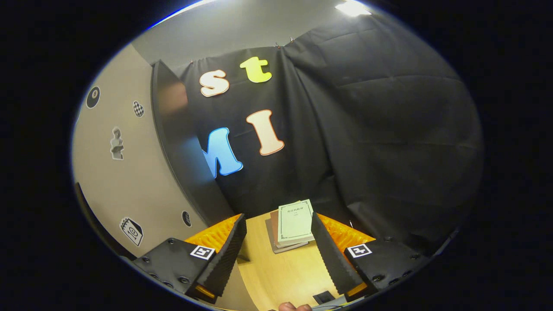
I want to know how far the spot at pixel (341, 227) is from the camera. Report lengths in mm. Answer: approximately 104 millimeters
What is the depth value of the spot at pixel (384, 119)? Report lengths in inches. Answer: approximately 18.4 inches
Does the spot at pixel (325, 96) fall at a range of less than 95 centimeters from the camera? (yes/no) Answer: yes
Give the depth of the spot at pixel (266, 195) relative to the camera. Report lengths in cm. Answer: approximately 87.2 centimeters
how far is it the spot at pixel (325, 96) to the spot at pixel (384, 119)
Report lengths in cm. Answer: approximately 37.6 centimeters
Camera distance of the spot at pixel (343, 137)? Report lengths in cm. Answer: approximately 69.6 centimeters
